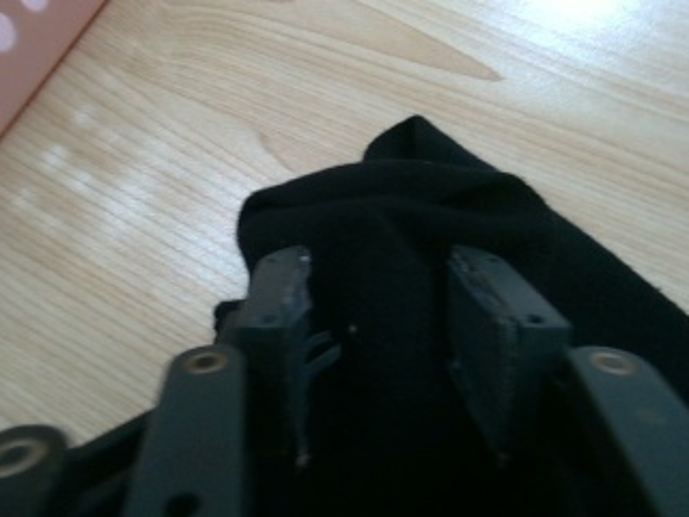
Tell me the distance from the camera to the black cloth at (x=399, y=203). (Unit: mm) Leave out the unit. 104
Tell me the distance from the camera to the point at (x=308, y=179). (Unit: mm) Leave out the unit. 113
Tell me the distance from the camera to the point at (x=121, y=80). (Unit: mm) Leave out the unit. 143
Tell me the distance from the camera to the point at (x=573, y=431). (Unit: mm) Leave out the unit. 65
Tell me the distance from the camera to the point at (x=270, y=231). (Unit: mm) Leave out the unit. 105
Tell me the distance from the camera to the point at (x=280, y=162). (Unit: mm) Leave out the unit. 136
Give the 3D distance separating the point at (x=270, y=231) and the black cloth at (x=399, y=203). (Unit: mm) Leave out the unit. 29
